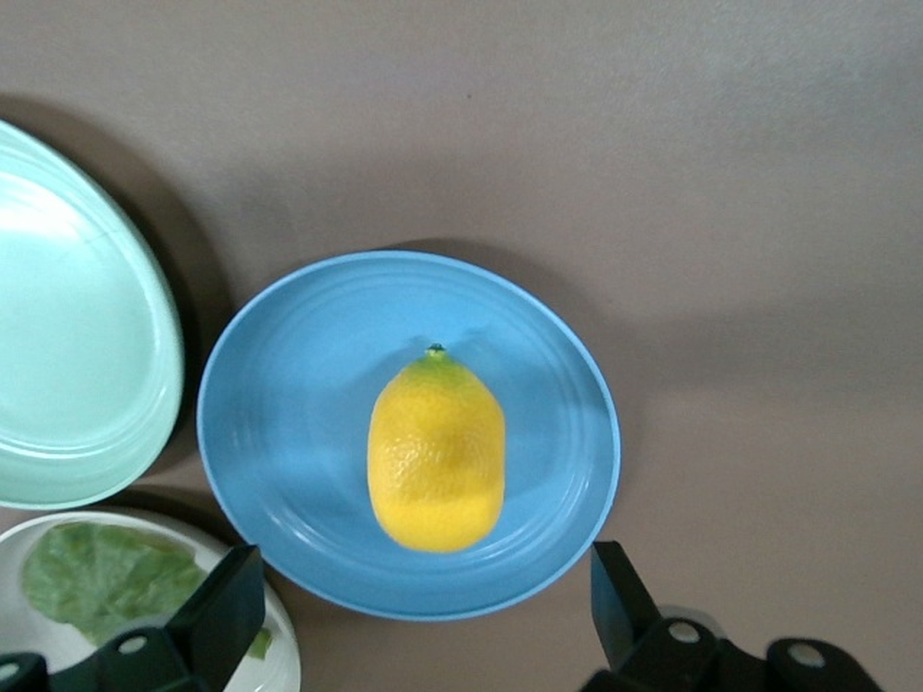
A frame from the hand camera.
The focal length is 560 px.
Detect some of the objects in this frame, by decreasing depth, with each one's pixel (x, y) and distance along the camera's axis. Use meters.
green leaf: [97, 578], 0.324 m
mint green plate: [91, 364], 0.279 m
blue plate: [289, 389], 0.273 m
yellow lemon: [436, 438], 0.219 m

